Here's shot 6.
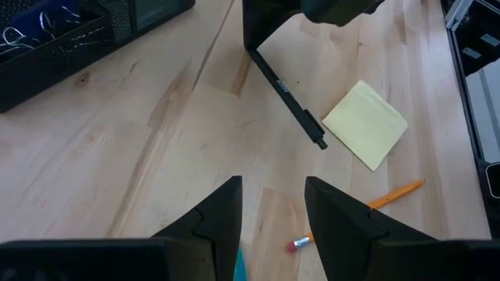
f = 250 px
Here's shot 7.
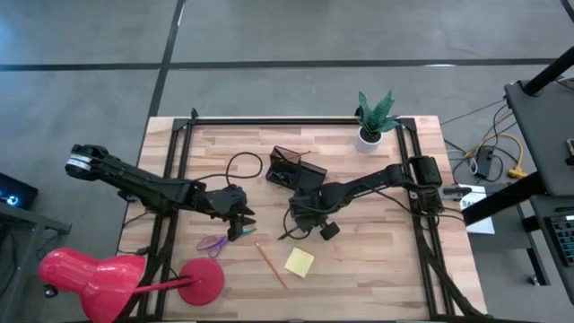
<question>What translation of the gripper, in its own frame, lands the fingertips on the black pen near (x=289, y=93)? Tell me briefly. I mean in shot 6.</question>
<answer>Move 0.03m right, 0.01m up and 0.18m forward.</answer>
